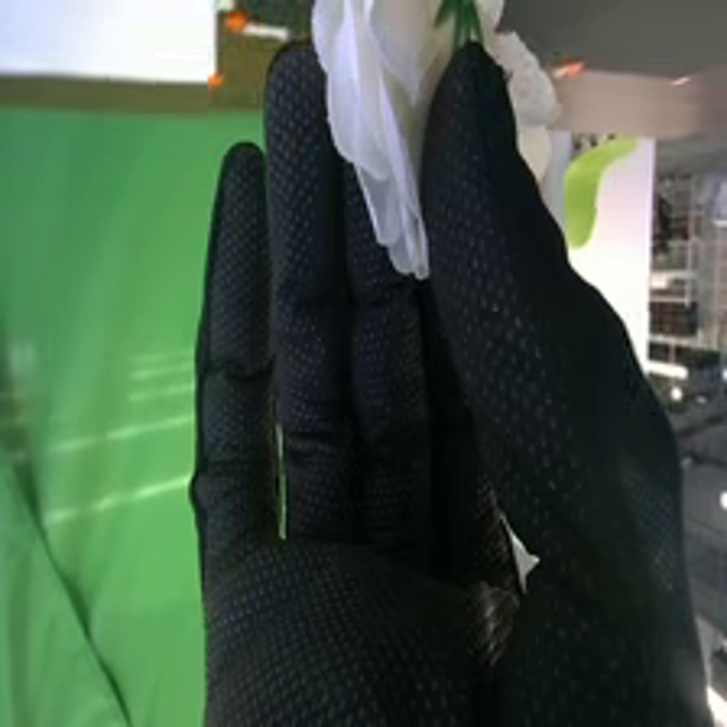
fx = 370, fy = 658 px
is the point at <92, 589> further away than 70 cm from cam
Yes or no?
yes
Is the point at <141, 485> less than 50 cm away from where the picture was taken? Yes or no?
no
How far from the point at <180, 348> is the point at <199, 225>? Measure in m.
Going straight from the point at <199, 225> to the point at <180, 348> covers 0.223 m.
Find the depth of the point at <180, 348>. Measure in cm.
From where the picture was taken, the point at <180, 348> is about 113.5 cm away.
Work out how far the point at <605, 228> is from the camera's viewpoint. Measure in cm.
Measured from the camera, the point at <605, 228> is 304.2 cm away.
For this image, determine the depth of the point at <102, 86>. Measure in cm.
The camera sees the point at <102, 86> at a depth of 25.9 cm.
